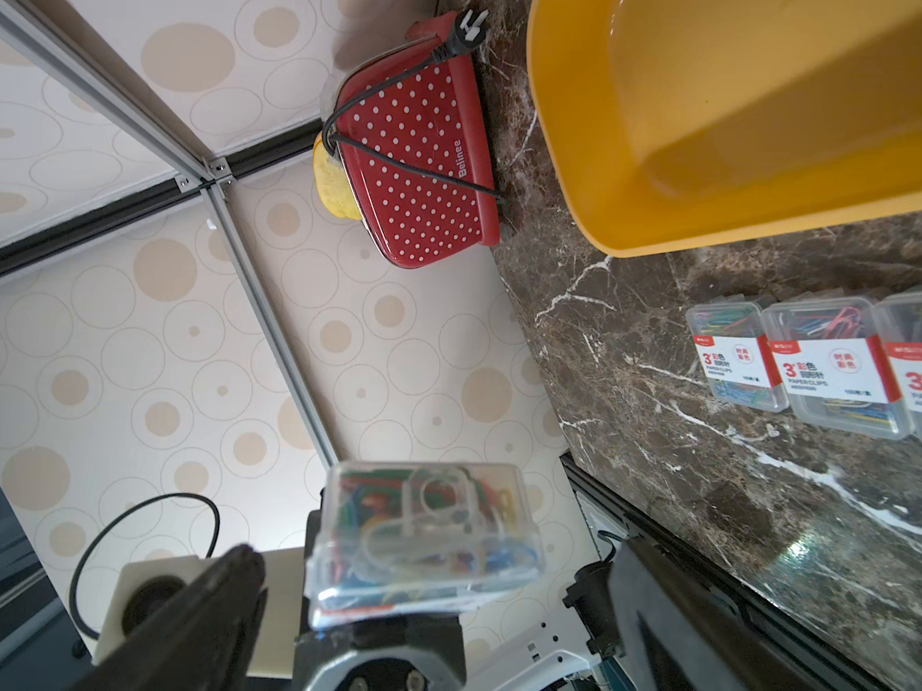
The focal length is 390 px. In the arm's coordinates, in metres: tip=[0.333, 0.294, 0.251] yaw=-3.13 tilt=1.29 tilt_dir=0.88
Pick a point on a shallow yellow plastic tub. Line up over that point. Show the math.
Shallow yellow plastic tub: pixel (734, 118)
Going straight down, the gripper lands: right of the image
Offset right in the image: about -0.116 m
Offset up in the image: about -0.071 m
Image right, in the arm's axes = (cos(yaw), sin(yaw)) = (cos(-3.13), sin(-3.13)) = (-1.000, -0.012)
Image up, in the arm's axes = (-sin(yaw), cos(yaw)) = (0.012, -1.000)
Move = offset right * image right + offset up * image up = -0.116 * (-1.000, -0.012) + (-0.071) * (0.012, -1.000) = (0.115, 0.072) m
Goal = tip + move = (0.333, 0.294) + (0.115, 0.072) = (0.448, 0.366) m
Length of the move = sqrt(0.115^2 + 0.072^2) = 0.136 m
Already lined up (within 0.02 m)? 0.136 >= 0.02, so no
